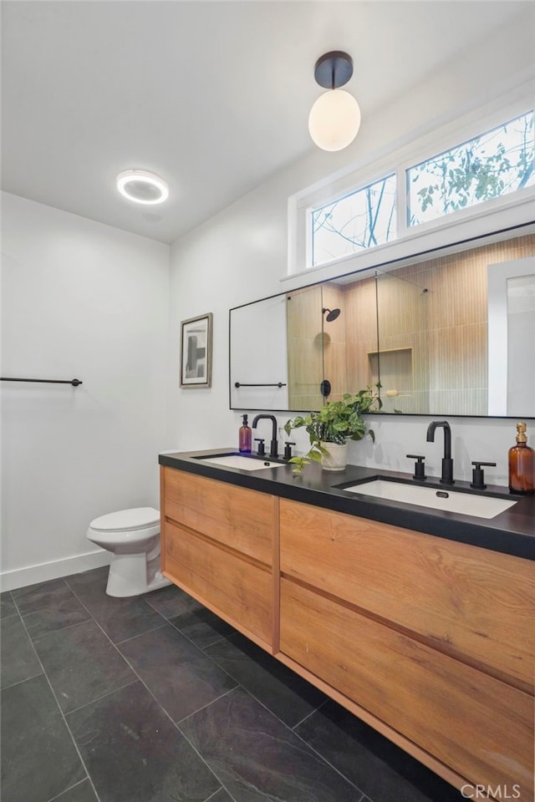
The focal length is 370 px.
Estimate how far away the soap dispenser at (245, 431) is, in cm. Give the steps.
Opposite edges: (245, 413), (245, 453)
Real span: about 23.2 cm
Span in the image = 453 - 413 = 40 px
Depth = focal length * real span / span in the image = 370 * 23.2 / 40 = 214.6 cm
